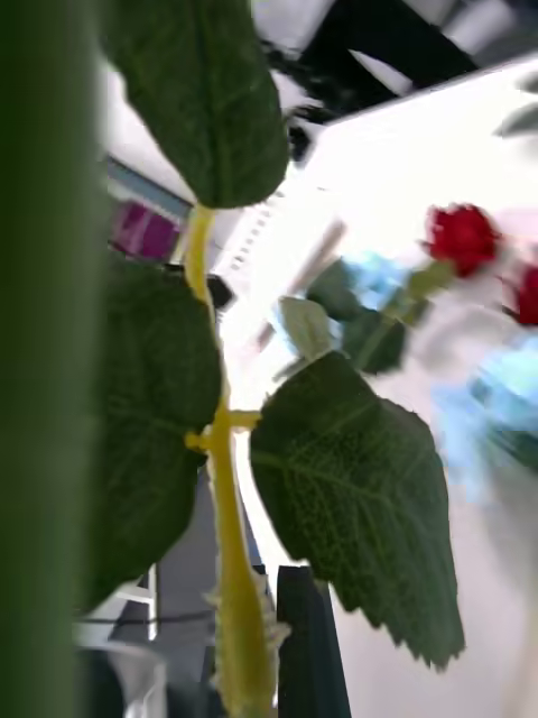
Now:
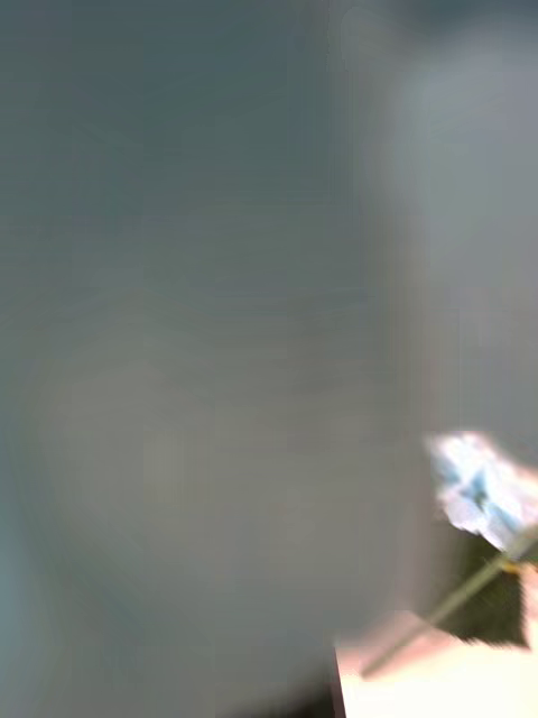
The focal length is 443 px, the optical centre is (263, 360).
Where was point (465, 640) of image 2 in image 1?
[376, 377]
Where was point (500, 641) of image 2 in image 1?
[391, 370]
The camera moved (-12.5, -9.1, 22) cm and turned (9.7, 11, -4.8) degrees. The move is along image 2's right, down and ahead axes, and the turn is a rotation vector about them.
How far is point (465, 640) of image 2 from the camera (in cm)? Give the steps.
Match in image 1: (376, 377)
Lens distortion: small
Corrected for the turn = (376, 377) rotated by (-9.7, -11, 4.8) degrees = (285, 458)
Parallax in y = 458 - 640 = -182 px
Pixels from centre = 458 - 360 = 98 px
Depth = (focal length * move down - pixels from centre * move ahead) / parallax = (443 * (-9.1) - 98 * 22) / (-182) = (-4031.3 - 2156) / (-182) = -6187.3 / (-182) = 34.0 cm
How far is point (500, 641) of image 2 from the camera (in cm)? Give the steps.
Match in image 1: (391, 370)
Lens distortion: small
Corrected for the turn = (391, 370) rotated by (-9.7, -11, 4.8) degrees = (300, 452)
Parallax in x = 300 - 500 = -200 px
Pixels from centre = 300 - 263 = 37 px
Depth = (focal length * move right - pixels from centre * move ahead) / parallax = (443 * (-12.5) - 37 * 22) / (-200) = (-5537.5 - 814) / (-200) = -6351.5 / (-200) = 31.8 cm
